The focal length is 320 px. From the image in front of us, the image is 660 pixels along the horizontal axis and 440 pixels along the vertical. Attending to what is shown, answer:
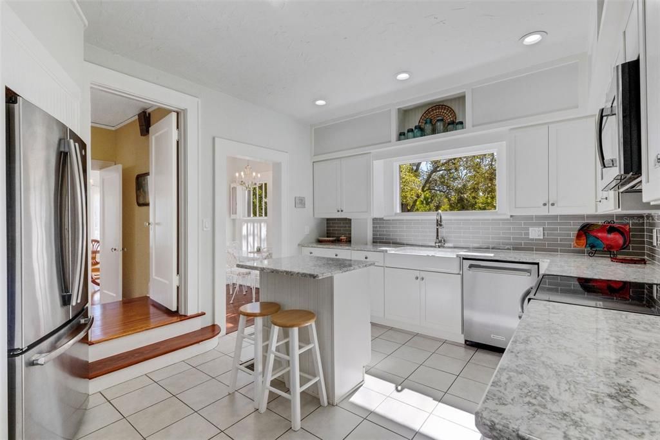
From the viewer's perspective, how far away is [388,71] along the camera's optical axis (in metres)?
3.03

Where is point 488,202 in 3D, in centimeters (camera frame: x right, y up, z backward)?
(175, 20, -357)

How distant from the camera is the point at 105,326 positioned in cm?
287

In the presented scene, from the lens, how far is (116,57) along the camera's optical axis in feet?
8.93

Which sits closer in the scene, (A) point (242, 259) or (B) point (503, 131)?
(B) point (503, 131)

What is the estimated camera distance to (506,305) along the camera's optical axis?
2865mm

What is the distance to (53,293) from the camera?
1531 mm

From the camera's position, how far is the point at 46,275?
1470 millimetres

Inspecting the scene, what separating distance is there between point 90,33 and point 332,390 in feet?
10.3

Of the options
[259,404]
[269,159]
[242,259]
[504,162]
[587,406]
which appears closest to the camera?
[587,406]

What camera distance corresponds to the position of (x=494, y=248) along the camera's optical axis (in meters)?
3.46

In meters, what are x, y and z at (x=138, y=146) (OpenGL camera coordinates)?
(-2.52, 0.96, -4.25)

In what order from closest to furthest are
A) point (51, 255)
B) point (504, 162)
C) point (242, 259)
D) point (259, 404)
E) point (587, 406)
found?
point (587, 406) < point (51, 255) < point (259, 404) < point (504, 162) < point (242, 259)

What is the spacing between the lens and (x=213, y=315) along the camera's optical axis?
339cm

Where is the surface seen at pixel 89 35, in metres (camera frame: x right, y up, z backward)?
(-1.81, 1.39, -2.43)

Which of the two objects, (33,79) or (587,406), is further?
(33,79)

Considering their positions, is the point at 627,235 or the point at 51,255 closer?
the point at 51,255

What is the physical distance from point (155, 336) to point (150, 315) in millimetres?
386

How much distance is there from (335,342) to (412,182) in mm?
2585

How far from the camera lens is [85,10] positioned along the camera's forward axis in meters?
2.14

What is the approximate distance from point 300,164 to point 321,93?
1.18 m

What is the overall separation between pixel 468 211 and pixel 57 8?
3.77 metres

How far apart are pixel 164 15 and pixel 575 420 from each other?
2.84 m
